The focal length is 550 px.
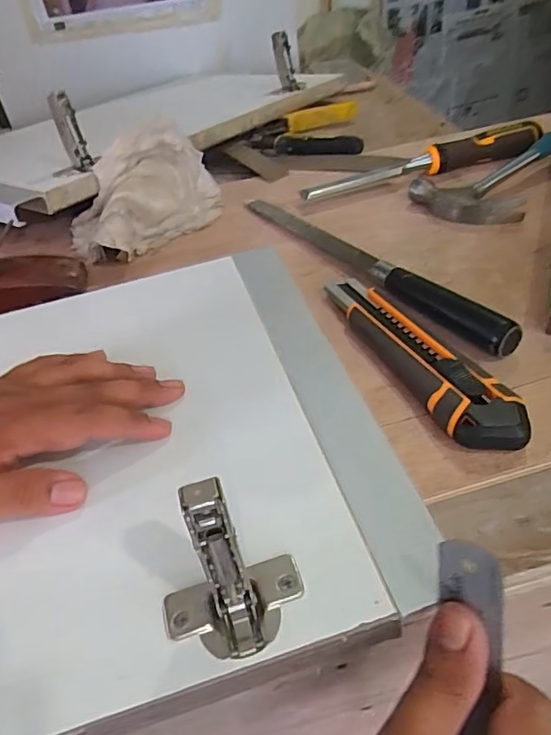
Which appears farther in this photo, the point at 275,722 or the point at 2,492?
the point at 275,722

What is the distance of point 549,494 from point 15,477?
0.282 meters

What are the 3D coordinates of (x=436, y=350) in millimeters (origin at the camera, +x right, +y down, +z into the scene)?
(107, -11, 370)

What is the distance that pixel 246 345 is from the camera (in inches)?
14.66

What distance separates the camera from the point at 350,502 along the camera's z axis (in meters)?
0.280

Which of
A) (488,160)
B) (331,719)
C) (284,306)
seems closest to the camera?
(331,719)

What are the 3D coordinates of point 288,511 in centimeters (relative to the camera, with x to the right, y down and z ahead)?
(0.7, 7.3, 28.1)

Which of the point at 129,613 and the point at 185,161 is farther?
the point at 185,161

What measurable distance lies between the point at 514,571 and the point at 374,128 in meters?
0.649

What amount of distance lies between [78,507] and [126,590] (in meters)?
0.057

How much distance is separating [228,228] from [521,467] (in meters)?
0.369

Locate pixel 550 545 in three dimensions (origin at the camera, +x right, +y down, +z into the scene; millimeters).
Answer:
(138, 90, 279)

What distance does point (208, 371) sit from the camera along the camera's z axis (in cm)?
36.0

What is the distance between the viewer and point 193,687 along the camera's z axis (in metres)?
0.224

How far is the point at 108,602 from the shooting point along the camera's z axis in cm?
25.3

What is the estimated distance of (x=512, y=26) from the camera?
2.221 metres

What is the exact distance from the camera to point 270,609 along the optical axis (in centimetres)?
24.2

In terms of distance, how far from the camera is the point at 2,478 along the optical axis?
281 mm

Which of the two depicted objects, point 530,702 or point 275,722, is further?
point 275,722

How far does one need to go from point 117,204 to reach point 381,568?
1.342 feet

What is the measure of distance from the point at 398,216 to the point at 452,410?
26.6cm

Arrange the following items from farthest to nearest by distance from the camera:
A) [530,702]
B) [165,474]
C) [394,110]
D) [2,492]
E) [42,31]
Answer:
1. [42,31]
2. [394,110]
3. [165,474]
4. [2,492]
5. [530,702]

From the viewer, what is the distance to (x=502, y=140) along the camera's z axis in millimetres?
578
